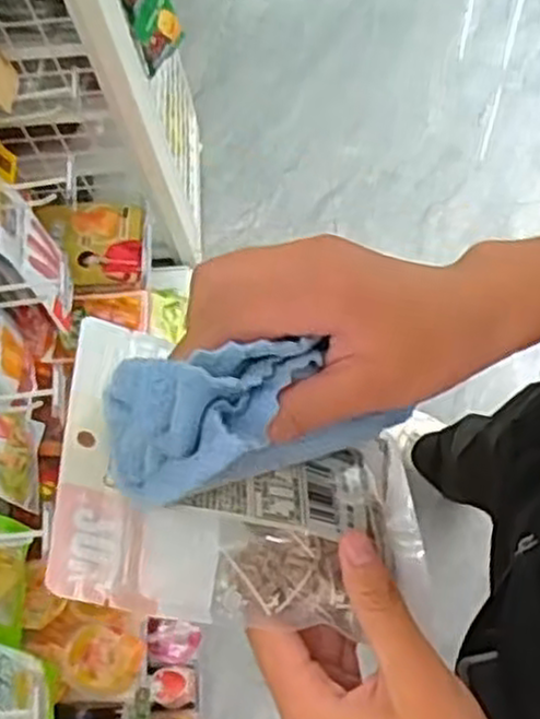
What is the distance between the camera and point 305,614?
344 millimetres

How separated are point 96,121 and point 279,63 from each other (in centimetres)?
80.4

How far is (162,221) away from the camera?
5.243 ft

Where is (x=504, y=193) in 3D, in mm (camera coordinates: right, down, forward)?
(533, -375, 1794)

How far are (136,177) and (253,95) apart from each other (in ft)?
1.85

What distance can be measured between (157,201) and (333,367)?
128.1 centimetres

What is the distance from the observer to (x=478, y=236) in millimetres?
1762

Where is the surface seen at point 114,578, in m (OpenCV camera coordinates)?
(-0.056, 0.080, 0.305)

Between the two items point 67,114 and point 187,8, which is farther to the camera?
point 187,8

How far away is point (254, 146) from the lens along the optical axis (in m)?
1.87

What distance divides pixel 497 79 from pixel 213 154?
736 mm

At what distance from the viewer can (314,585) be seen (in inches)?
13.68

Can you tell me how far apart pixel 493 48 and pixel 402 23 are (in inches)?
9.71

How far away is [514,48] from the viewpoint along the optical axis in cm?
192.6

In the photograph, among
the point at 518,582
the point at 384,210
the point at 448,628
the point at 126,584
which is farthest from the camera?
the point at 384,210

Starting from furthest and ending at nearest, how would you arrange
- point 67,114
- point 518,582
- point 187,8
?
point 187,8 > point 67,114 > point 518,582

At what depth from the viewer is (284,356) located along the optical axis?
1.069ft

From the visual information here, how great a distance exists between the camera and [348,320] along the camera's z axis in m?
0.32

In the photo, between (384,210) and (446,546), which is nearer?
(446,546)

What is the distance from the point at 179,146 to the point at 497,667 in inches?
54.76

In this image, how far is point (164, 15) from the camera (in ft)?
4.14

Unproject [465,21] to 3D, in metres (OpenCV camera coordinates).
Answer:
(0.507, -0.875, 2.047)
